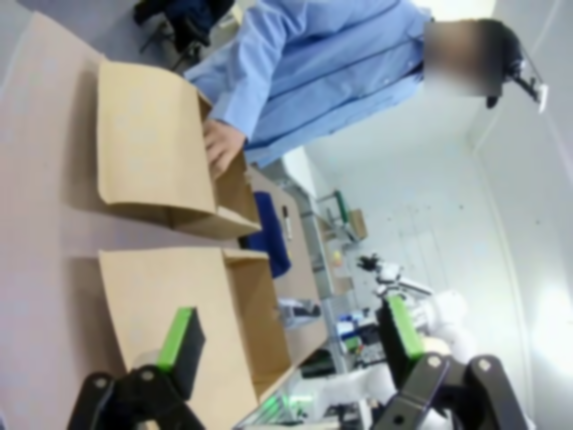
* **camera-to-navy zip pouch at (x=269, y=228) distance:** 791 mm
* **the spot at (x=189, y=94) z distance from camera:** 487 mm
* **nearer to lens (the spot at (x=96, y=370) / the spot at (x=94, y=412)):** the spot at (x=94, y=412)
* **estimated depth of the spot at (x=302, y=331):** 946 mm
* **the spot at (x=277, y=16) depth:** 530 mm
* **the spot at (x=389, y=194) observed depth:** 3624 mm
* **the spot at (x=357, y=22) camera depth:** 607 mm
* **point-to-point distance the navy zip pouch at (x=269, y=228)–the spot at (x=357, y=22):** 525 mm
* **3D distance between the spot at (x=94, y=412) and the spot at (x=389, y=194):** 3785 mm
